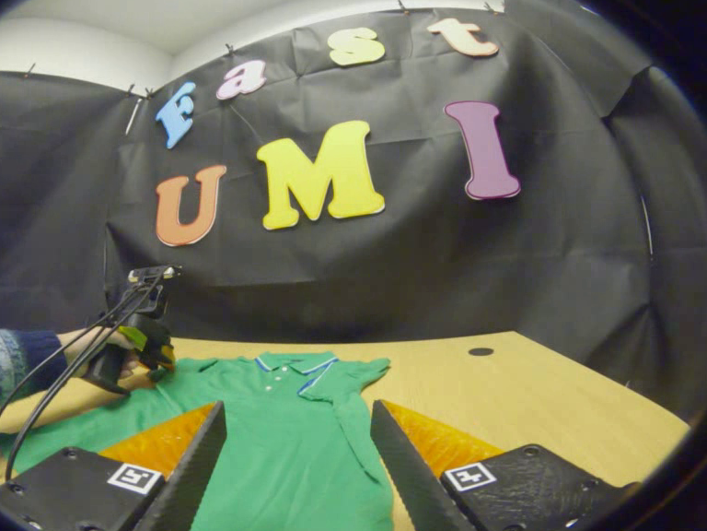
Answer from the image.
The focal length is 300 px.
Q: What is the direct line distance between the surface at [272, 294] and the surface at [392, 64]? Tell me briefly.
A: Around 36.2 inches, point to point.
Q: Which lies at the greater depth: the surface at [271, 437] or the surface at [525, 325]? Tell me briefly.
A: the surface at [525, 325]
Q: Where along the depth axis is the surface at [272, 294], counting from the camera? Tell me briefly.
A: Approximately 31.8 inches.
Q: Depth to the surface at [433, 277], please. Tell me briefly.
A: Around 28.9 inches.
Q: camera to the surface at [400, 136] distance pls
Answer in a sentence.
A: I'd estimate 28.9 inches.
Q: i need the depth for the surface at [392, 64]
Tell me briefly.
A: Roughly 29.3 inches.
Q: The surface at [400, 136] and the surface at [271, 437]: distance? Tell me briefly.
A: Best guess: 31.7 inches.
